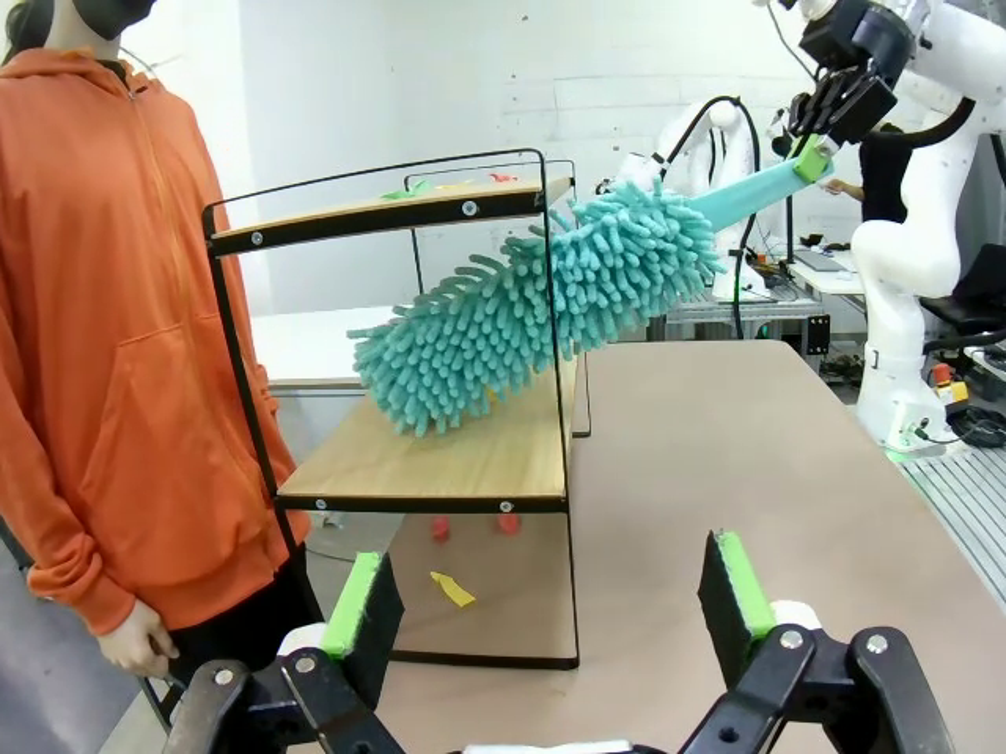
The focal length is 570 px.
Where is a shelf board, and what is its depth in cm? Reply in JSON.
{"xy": [505, 454], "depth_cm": 39.1}
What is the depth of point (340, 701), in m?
0.083
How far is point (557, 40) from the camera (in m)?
3.080
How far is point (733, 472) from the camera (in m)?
0.629
